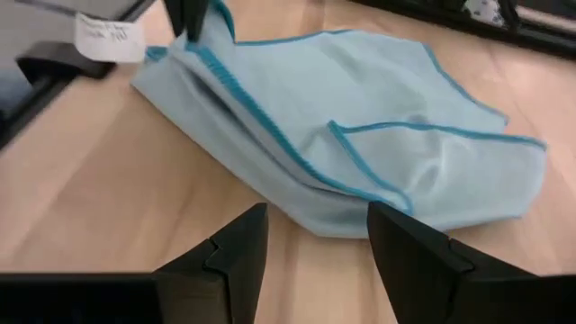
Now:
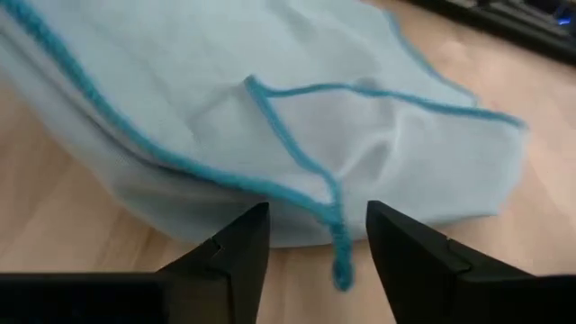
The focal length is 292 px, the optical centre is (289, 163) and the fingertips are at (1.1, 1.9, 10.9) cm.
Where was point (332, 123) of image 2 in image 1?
[393, 153]
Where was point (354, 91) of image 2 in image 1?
[406, 125]
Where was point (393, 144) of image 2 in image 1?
[441, 165]
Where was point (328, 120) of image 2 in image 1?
[389, 150]
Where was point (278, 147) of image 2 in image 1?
[358, 172]
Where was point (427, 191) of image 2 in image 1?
[467, 199]
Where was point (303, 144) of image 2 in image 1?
[376, 169]
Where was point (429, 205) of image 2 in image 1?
[471, 210]
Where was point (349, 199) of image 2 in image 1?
[417, 206]
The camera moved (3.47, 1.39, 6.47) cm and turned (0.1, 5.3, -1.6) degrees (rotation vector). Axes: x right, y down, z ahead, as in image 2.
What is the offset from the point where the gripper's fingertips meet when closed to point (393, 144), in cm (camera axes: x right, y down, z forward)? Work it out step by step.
Match in image 1: (441, 165)
Lens distortion: small
With the camera's turn undone = (441, 165) rotated by (-0.1, -5.3, 1.6) degrees = (408, 169)
Shift in y = 169 - 144 = 25 px
Pixels from centre = 169 - 163 = 6 px
Depth = (focal length * move down - pixels from centre * move ahead) / shift = (292 * 1.39 - 6 * 6.47) / 25 = (405.88 - 38.82) / 25 = 367.06 / 25 = 14.7 cm
Right of the camera = (x - centre x) * depth / focal length = (393 - 289) * 14.7 / 292 = 5.2 cm
Down from the camera = (y - centre y) * depth / focal length = (144 - 163) * 14.7 / 292 = -1.0 cm
From the fingertips = (right, down, depth) - fingertips = (5.2, -1.0, 14.7) - (1.1, 1.9, 10.9) = (4.1, -2.9, 3.8) cm
Would the fingertips close on that exact spot? no
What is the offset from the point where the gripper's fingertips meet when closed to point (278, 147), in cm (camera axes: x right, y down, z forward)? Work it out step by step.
Match in image 1: (358, 172)
Lens distortion: small
With the camera's turn undone = (358, 172) rotated by (-0.1, -5.3, 1.6) degrees = (330, 174)
Shift in x = 330 - 278 = 52 px
Pixels from centre = 330 - 289 = 41 px
Depth = (focal length * move right - pixels from centre * move ahead) / shift = (292 * 3.47 - 41 * 6.47) / 52 = (1013.24 - 265.27) / 52 = 747.97 / 52 = 14.4 cm
Right of the camera = (x - centre x) * depth / focal length = (278 - 289) * 14.4 / 292 = -0.5 cm
Down from the camera = (y - centre y) * depth / focal length = (147 - 163) * 14.4 / 292 = -0.8 cm
From the fingertips = (right, down, depth) - fingertips = (-0.5, -0.8, 14.4) - (1.1, 1.9, 10.9) = (-1.6, -2.7, 3.5) cm
Would the fingertips close on that exact spot? no
